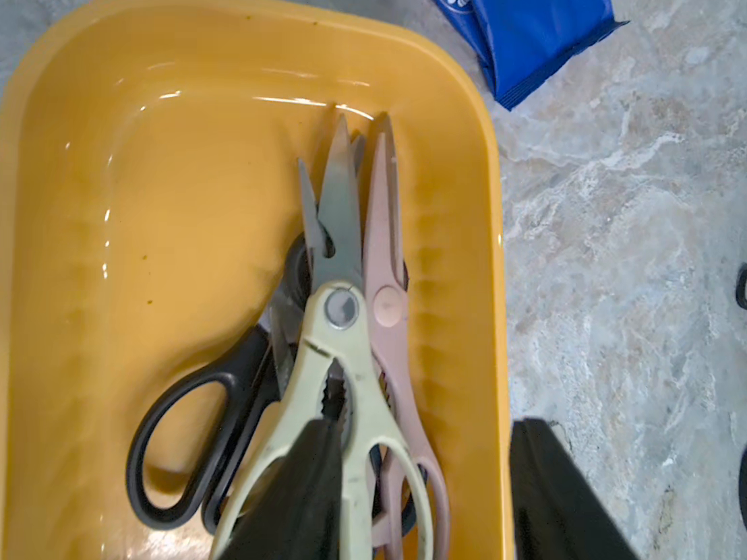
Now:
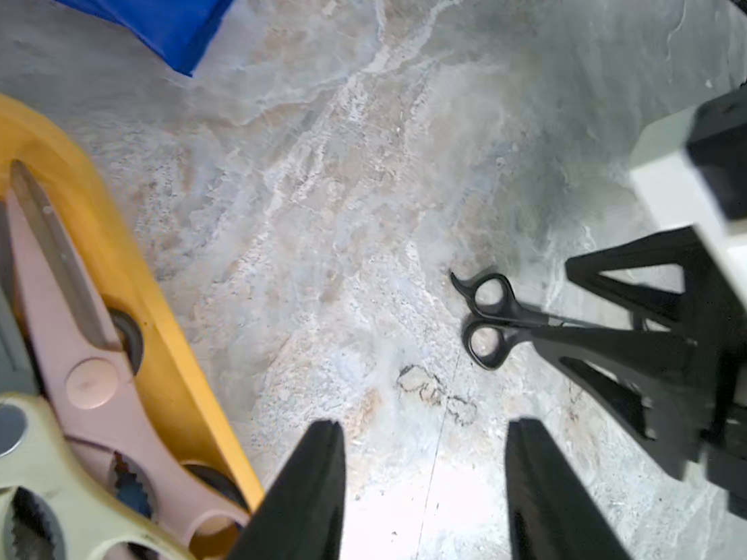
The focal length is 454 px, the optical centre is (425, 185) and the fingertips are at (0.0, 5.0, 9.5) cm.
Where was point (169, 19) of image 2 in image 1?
[511, 64]
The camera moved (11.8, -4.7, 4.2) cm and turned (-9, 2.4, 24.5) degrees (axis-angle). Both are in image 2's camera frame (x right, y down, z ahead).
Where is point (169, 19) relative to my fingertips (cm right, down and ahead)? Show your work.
Match in image 1: (511, 64)
Lens distortion: small
With the camera's turn undone = (511, 64) rotated by (9, -2.4, -24.5) degrees = (420, -36)
Disparity in x = 420 - 169 = 251 px
Pixels from centre = 420 - 425 = -5 px
Depth = (focal length * move right - pixels from centre * move ahead) / disparity = (454 * 11.8 - (-5) * 4.2) / 251 = (5357.2 - (-21)) / 251 = 5378.2 / 251 = 21.4 cm
Right of the camera: about -12.1 cm
Down from the camera: about -7.4 cm
Offset = (right, down, depth) - fingertips = (-12.1, -7.4, 21.4) - (0.0, 5.0, 9.5) = (-12.1, -12.4, 11.9) cm
Would the fingertips close on that exact spot? no
